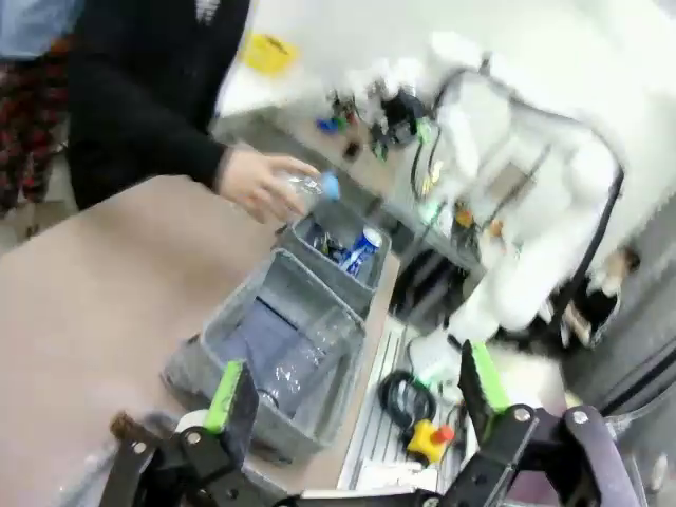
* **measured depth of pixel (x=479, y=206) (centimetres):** 248.7
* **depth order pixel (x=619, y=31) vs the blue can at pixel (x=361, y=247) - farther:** pixel (x=619, y=31)
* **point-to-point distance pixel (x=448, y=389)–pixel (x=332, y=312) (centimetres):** 51.1
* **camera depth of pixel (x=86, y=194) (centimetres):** 74.2
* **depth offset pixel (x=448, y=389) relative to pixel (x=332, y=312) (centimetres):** 31.4
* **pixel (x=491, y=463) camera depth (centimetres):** 7.5
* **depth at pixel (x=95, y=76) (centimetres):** 49.5
